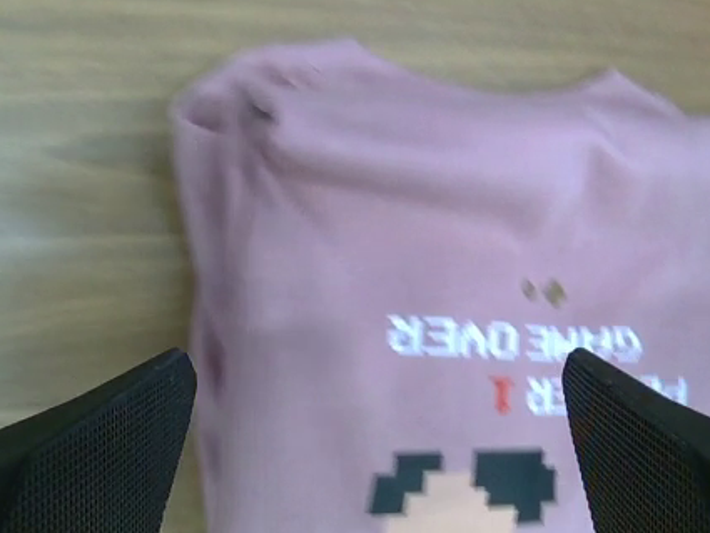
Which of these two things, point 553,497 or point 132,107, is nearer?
point 132,107

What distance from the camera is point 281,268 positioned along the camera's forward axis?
213 millimetres

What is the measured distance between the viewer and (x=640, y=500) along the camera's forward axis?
98mm

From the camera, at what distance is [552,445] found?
0.835 feet

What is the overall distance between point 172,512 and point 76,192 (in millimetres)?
118

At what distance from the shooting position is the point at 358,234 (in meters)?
0.23

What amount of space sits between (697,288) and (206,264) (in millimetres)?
219

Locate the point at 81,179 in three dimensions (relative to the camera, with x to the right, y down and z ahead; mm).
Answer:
(-90, -29, 224)

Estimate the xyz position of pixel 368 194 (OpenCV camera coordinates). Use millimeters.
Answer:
(5, -24, 225)

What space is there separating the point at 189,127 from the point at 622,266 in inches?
7.24

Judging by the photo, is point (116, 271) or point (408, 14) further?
point (408, 14)

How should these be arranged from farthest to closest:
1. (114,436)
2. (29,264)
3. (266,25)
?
(266,25)
(29,264)
(114,436)

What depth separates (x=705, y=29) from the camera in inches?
12.53

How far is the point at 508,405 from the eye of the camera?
0.25m

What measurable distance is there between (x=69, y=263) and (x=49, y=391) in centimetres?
4.4

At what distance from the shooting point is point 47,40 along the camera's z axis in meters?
0.22

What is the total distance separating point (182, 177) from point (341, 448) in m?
0.10

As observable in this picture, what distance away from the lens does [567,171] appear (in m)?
0.26

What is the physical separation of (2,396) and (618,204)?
24.2cm

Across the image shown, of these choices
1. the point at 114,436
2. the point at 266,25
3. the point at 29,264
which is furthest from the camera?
the point at 266,25

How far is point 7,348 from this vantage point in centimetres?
22.0

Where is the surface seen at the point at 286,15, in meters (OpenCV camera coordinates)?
(-0.025, -0.092, 0.244)

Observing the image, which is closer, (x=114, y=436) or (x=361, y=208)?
(x=114, y=436)
